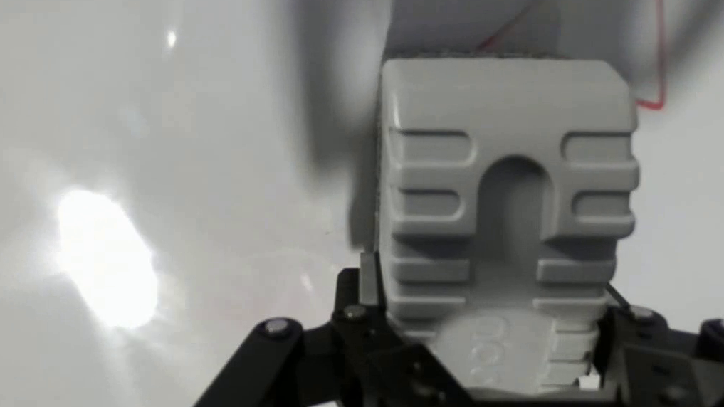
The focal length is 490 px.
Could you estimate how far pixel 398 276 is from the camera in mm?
118

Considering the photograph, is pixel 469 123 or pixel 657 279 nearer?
pixel 469 123

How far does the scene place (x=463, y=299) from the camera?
0.122m

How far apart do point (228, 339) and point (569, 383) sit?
5.06 inches

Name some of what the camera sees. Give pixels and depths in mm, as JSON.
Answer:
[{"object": "grey ribbed eraser", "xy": [513, 109], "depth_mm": 109}]

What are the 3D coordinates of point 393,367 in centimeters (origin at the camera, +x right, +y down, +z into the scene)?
(0.6, 3.2, 9.4)

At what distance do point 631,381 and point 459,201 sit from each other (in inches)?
1.95

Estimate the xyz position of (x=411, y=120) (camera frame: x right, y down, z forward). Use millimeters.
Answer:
(11, -18, 109)

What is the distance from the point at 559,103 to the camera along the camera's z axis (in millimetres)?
109

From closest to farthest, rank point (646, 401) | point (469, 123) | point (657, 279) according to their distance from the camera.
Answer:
1. point (646, 401)
2. point (469, 123)
3. point (657, 279)

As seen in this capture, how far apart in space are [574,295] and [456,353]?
3.4 centimetres

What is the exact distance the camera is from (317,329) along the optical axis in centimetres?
12.5

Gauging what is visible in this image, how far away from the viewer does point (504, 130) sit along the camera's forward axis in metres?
0.109

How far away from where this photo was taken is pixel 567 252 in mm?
118

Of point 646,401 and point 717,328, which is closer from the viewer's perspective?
point 646,401

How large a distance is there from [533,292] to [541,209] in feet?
0.072

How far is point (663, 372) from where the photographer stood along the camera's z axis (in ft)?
0.304

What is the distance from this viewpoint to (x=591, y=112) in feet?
0.358
